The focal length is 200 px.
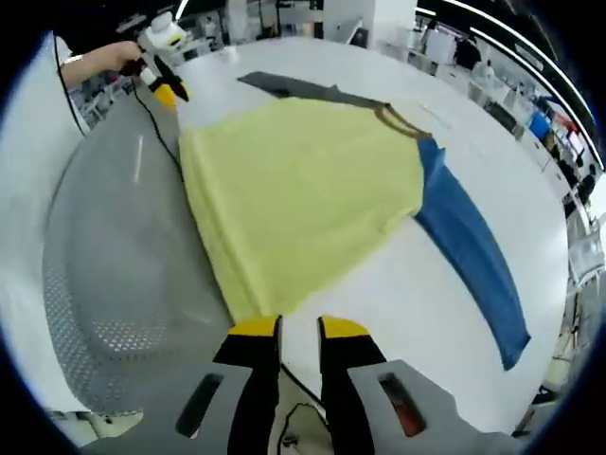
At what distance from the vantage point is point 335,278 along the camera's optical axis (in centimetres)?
18.7

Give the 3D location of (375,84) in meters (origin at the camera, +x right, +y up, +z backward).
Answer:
(0.227, 0.426, -0.457)

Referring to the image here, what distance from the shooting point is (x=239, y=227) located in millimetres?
220

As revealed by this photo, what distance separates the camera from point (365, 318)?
170 millimetres

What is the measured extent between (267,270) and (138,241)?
7.66 inches

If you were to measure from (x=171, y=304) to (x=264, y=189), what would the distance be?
17.8 cm

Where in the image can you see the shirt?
(294, 185)

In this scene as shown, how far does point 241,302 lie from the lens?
17.8cm

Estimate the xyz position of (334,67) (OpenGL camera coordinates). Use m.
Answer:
(0.126, 0.569, -0.540)

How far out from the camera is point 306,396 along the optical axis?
0.433 feet

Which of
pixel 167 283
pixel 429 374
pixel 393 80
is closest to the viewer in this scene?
pixel 429 374

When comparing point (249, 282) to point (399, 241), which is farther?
point (399, 241)

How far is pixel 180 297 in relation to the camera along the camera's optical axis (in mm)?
181

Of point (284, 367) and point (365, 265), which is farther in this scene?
point (365, 265)

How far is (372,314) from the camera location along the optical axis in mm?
171

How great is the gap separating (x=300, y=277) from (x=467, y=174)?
1.162 ft

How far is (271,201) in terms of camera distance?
23.7 cm

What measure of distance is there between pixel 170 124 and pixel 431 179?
55.6 centimetres
